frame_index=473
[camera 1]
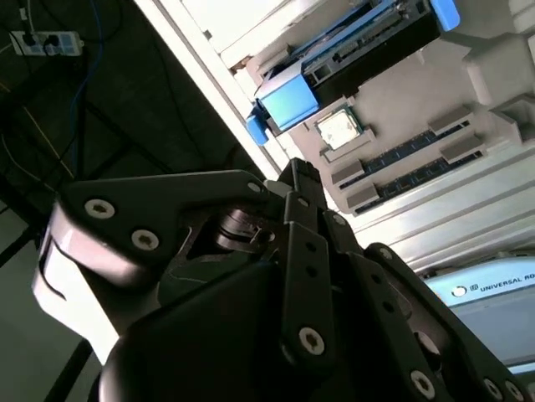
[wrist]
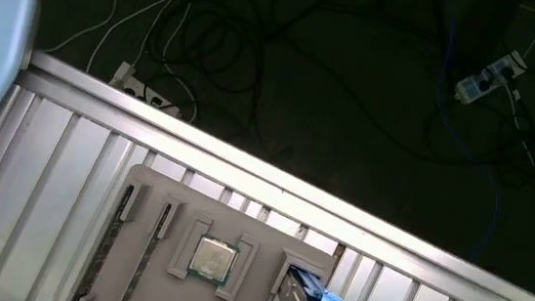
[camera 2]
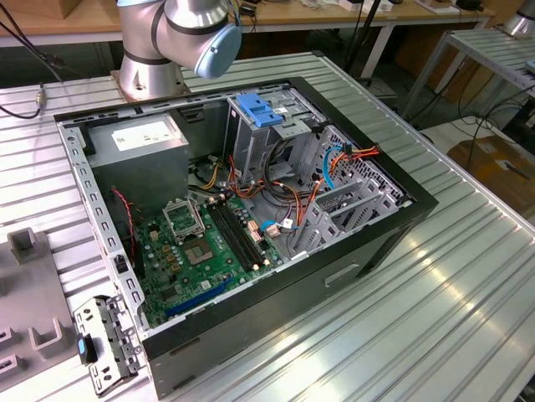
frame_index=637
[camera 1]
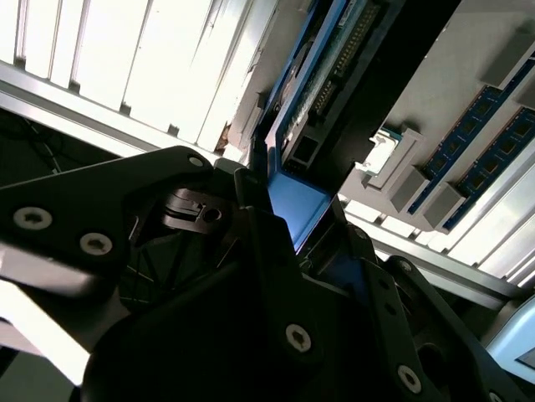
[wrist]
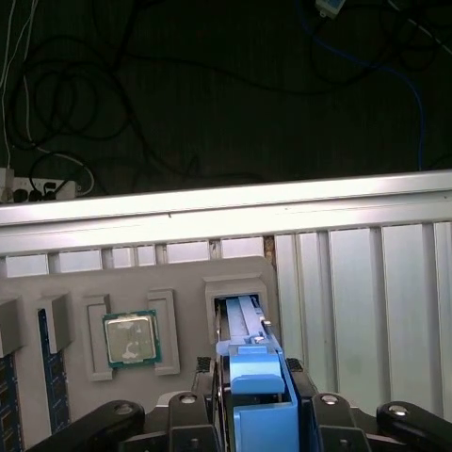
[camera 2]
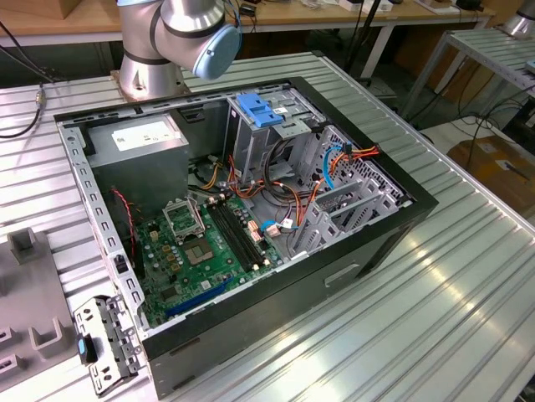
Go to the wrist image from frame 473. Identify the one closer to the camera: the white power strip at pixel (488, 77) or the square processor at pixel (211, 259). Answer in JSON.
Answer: {"result": "square processor"}
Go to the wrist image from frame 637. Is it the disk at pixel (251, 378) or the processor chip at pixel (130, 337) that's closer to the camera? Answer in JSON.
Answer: {"result": "disk"}
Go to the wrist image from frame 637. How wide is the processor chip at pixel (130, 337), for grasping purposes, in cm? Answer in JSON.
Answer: {"result_cm": 3.6}
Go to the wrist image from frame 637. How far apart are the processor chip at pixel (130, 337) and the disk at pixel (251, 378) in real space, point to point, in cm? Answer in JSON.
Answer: {"result_cm": 15.3}
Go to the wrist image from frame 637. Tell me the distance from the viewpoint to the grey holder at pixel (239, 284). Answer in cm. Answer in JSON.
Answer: {"result_cm": 25.2}
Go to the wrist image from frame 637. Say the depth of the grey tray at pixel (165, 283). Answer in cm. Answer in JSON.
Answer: {"result_cm": 26.7}
